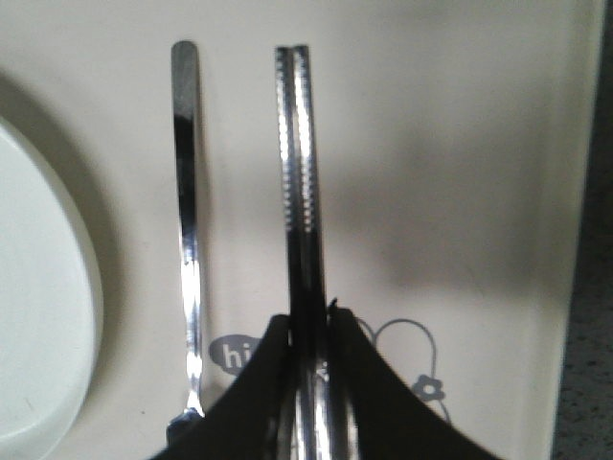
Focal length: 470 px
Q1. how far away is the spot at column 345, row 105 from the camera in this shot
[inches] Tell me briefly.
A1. The distance from the camera to the spot at column 345, row 105 is 6.6 inches.

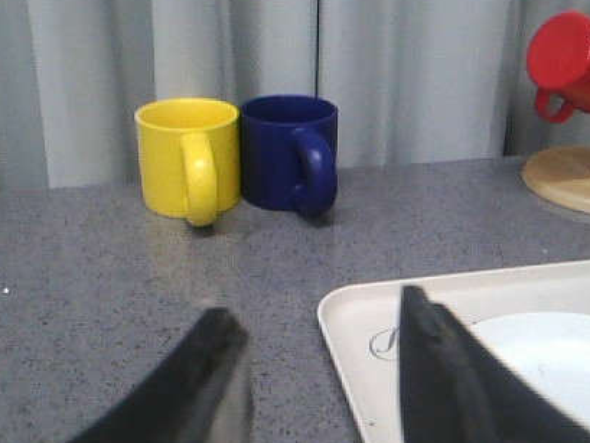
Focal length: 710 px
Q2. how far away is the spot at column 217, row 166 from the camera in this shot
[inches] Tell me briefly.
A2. The distance from the camera to the spot at column 217, row 166 is 23.6 inches.

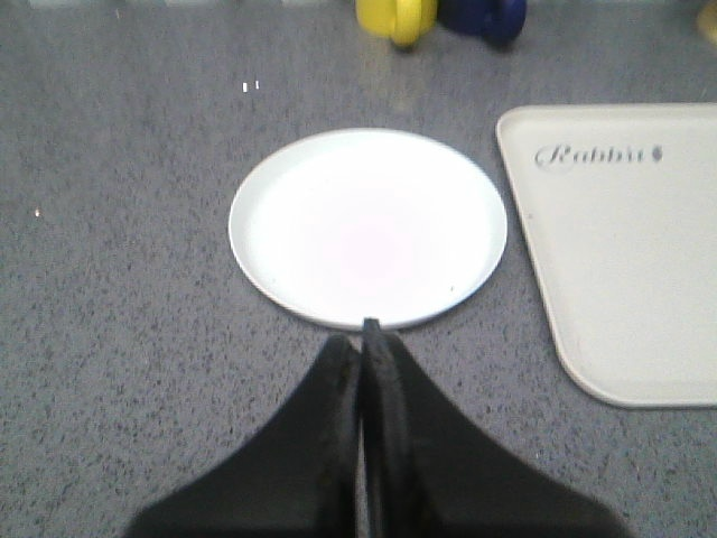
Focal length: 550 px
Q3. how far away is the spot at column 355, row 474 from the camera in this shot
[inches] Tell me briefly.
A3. The distance from the camera to the spot at column 355, row 474 is 3.8 inches.

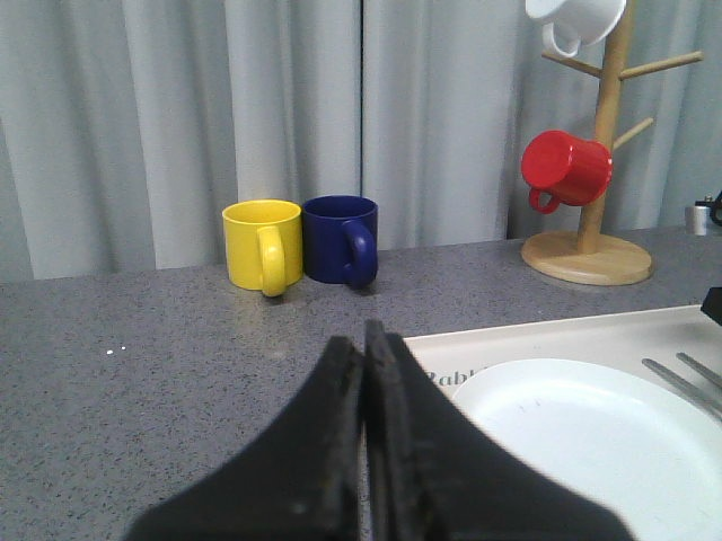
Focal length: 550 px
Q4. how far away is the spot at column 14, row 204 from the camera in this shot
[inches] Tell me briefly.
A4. The distance from the camera to the spot at column 14, row 204 is 25.2 inches.

